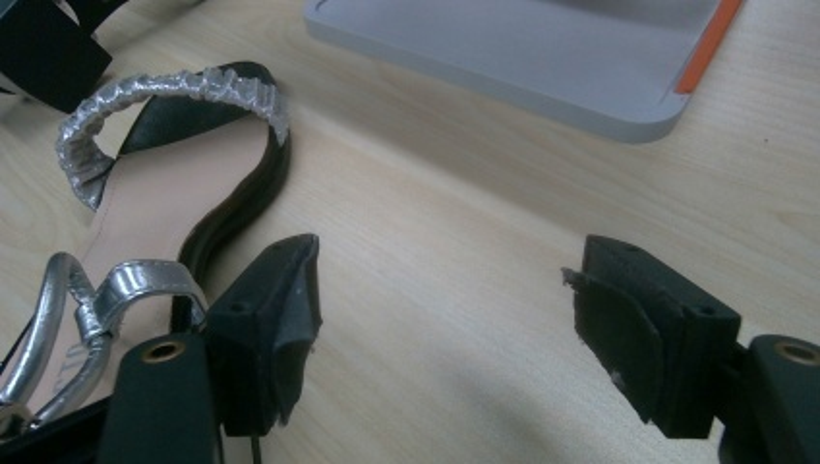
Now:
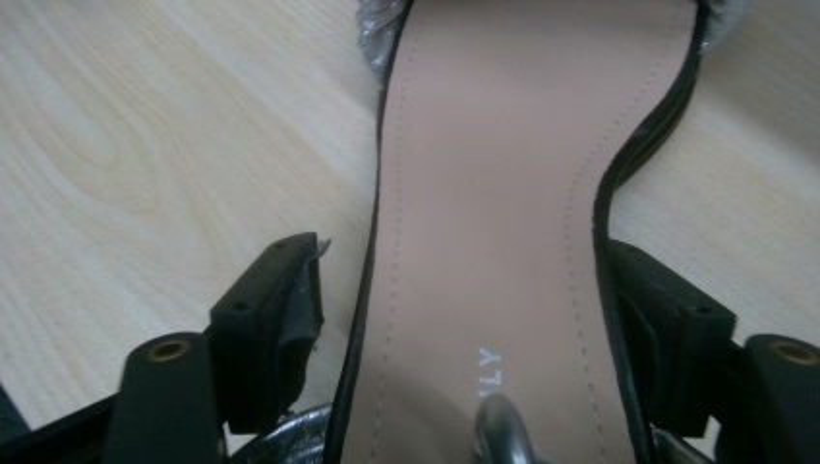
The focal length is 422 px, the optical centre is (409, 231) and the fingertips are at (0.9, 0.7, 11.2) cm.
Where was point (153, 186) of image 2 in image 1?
[53, 235]
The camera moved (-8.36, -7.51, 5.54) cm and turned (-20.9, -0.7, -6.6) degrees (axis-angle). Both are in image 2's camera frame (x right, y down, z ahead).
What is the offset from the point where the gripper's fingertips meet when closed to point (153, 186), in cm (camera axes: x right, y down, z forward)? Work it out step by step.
Same point in image 1: (53, 235)
Lens distortion: small
Corrected for the turn = (53, 235) rotated by (20.9, 0.7, 6.6) degrees = (43, 30)
Shift in y = 30 - 186 = -156 px
Pixels from centre = 30 - 231 = -201 px
Depth = (focal length * move down - pixels from centre * move ahead) / shift = (422 * (-7.51) - (-201) * 5.54) / (-156) = (-3169.22 - (-1113.54)) / (-156) = -2055.68 / (-156) = 13.2 cm
Right of the camera = (x - centre x) * depth / focal length = (153 - 409) * 13.2 / 422 = -8.0 cm
Down from the camera = (y - centre y) * depth / focal length = (186 - 231) * 13.2 / 422 = -1.4 cm
Offset = (right, down, depth) - fingertips = (-8.0, -1.4, 13.2) - (0.9, 0.7, 11.2) = (-8.9, -2.1, 2.0) cm
Between the fingers? no
